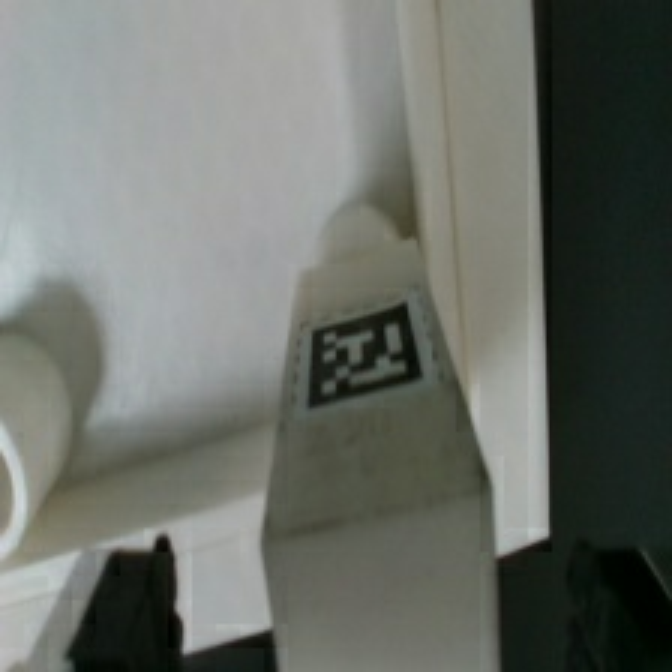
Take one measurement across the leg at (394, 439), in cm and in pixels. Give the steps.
Physical size ≈ 3.0 cm
Edge pixels: (277, 439), (475, 439)
Size in the image = 475 - 277 = 198 px
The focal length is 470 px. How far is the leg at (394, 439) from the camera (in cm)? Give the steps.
Distance = focal length × physical size / size in the image = 470 × 3.0 / 198 = 7.1 cm
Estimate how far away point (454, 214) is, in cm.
11.9
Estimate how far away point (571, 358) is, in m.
0.156
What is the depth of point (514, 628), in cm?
17.9
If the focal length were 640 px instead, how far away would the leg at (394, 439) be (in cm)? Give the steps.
Distance = focal length × physical size / size in the image = 640 × 3.0 / 198 = 9.7 cm
